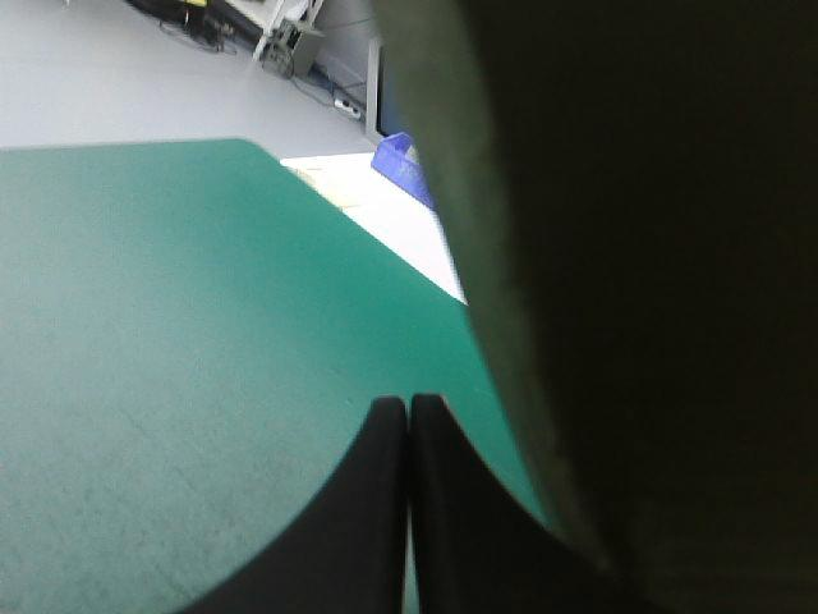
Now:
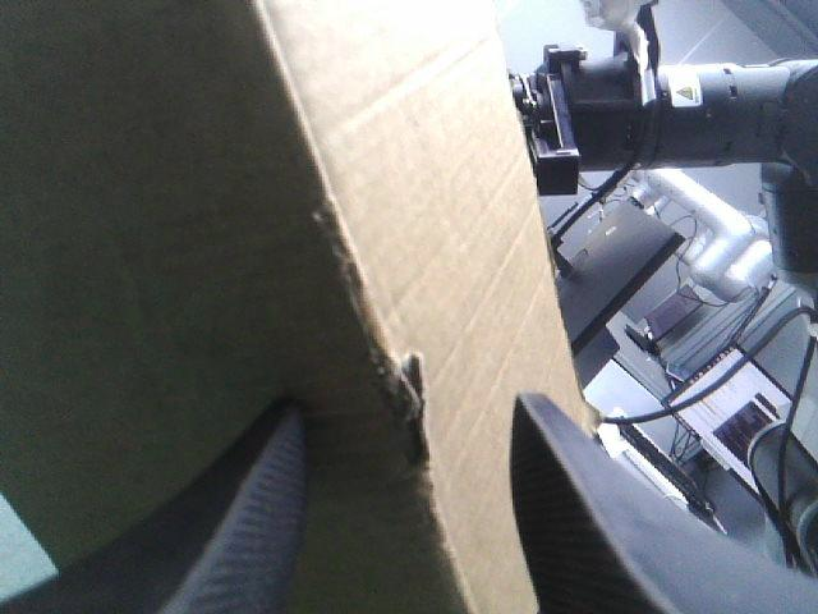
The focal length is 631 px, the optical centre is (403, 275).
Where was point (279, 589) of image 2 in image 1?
on the gripper
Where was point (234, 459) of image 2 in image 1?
on the gripper
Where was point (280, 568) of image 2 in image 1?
on the gripper
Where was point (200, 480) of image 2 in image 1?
on the gripper
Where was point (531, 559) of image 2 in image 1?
on the gripper
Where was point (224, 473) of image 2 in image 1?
on the gripper
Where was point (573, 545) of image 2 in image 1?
on the gripper
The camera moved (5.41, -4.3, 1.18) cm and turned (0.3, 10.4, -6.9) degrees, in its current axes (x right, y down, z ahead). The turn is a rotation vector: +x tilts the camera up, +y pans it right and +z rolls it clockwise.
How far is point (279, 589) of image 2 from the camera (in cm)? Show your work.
Same point in image 1: it moves with the camera, so can't triangulate
Estimated depth ~ 9.8 cm
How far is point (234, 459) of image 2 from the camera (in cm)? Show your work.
Same point in image 1: it moves with the camera, so can't triangulate
Estimated depth ~ 9.2 cm
